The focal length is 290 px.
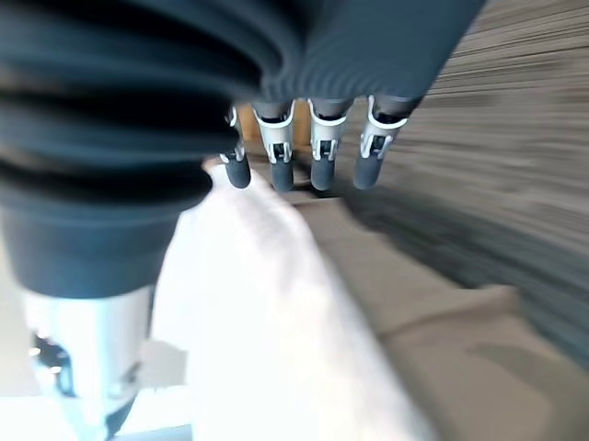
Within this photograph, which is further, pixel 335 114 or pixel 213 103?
pixel 335 114

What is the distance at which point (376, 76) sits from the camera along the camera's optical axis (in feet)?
0.249

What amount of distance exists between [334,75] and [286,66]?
1.4 centimetres

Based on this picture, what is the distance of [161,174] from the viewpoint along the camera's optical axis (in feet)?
0.246

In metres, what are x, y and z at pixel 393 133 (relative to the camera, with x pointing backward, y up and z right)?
(-0.129, 0.045, 0.050)

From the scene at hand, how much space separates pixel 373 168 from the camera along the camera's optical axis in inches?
6.08

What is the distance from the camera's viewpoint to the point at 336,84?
7.7cm

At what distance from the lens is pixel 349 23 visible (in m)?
0.059

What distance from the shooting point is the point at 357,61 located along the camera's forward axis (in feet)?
0.228

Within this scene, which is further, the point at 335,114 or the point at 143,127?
the point at 335,114

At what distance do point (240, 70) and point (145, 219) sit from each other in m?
0.044

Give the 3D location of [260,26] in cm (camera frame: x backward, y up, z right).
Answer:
(-5.4, 3.9, -0.4)

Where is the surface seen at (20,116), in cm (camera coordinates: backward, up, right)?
(-5.4, 2.2, -4.8)

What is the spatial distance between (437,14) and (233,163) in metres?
0.122

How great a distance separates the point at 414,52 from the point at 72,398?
0.733 ft

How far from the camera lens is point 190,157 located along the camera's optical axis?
7.1cm

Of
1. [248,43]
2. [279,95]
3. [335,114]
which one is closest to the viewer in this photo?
[248,43]

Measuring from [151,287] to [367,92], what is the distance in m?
0.120

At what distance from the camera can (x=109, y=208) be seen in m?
0.071

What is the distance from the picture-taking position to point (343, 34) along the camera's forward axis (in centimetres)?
6.1

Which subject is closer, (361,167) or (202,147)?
(202,147)

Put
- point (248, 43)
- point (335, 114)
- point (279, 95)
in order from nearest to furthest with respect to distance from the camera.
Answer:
point (248, 43) < point (279, 95) < point (335, 114)
